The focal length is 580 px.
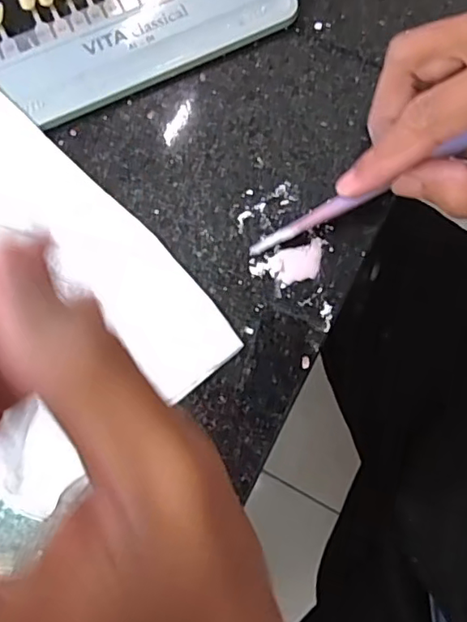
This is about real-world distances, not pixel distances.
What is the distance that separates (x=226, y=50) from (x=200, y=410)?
6.33 inches

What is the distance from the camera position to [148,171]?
0.250 metres

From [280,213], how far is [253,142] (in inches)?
1.41

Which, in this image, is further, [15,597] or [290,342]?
[290,342]

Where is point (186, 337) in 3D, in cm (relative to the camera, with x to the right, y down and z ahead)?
(-1.8, 1.0, 23.7)

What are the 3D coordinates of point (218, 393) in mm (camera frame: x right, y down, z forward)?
(-5, 31, 233)

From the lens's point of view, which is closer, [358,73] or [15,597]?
[15,597]

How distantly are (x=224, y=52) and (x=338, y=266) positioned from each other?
0.113m

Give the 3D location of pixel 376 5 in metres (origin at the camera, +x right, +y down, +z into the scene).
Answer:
(0.068, -0.146, 0.257)

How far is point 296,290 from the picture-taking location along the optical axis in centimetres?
23.7

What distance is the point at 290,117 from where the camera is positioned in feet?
0.822

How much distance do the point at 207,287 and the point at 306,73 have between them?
0.361 feet

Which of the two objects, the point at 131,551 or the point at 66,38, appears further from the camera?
the point at 66,38

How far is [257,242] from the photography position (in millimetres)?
240

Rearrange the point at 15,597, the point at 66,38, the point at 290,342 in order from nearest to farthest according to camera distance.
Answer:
the point at 15,597 → the point at 290,342 → the point at 66,38

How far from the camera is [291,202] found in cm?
24.4

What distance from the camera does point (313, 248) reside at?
0.239m

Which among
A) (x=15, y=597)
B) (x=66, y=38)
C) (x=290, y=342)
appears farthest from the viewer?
(x=66, y=38)

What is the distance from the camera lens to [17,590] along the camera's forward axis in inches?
3.49

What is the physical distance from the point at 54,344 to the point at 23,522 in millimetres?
29

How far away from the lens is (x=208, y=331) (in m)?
0.235

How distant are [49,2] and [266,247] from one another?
6.15 inches

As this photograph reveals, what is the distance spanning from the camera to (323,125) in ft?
0.817
